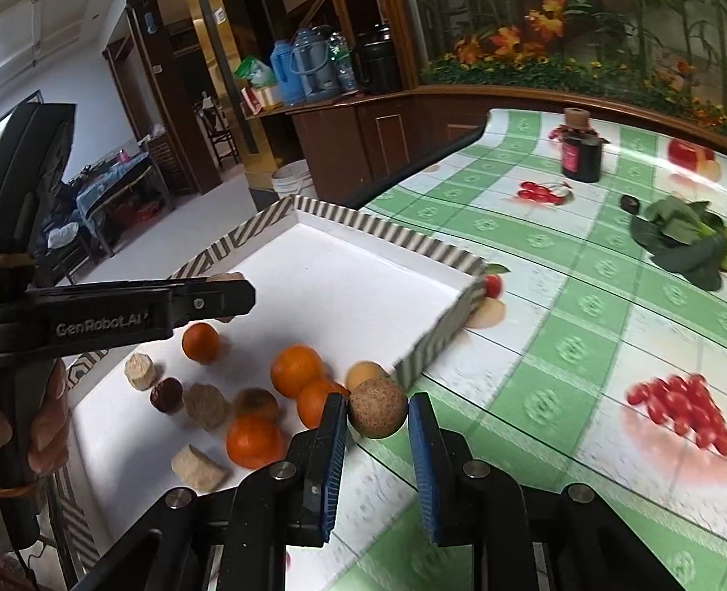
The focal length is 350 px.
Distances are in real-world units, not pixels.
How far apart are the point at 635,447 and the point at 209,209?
10.809 ft

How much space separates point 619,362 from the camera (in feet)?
0.58

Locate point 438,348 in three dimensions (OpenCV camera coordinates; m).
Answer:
(0.047, 0.034, 0.214)

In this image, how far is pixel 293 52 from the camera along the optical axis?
125.0 cm

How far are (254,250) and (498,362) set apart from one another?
0.852 ft

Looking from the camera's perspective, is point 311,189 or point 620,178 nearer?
point 620,178

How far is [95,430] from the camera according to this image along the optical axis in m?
0.21

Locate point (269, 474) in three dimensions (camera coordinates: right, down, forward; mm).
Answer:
(-23, 43, 74)

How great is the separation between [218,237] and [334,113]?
1403 mm

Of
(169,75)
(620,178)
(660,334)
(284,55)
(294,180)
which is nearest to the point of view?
(660,334)

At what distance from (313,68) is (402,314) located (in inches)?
56.84

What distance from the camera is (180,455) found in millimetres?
165

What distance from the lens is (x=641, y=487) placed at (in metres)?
0.12

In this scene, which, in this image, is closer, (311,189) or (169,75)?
(311,189)

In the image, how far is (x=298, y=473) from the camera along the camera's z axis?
2.99 inches

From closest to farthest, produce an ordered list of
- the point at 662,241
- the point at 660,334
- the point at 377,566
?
the point at 377,566 < the point at 660,334 < the point at 662,241

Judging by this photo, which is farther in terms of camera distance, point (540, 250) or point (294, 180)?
point (294, 180)

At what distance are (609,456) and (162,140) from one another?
164.87 inches

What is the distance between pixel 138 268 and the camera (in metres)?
2.42

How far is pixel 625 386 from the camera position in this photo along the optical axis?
163 mm

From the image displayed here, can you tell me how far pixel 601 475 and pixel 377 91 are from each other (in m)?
1.48

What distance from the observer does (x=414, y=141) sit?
138.5cm

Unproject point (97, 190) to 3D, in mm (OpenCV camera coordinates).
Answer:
(-2698, -1121, 2631)
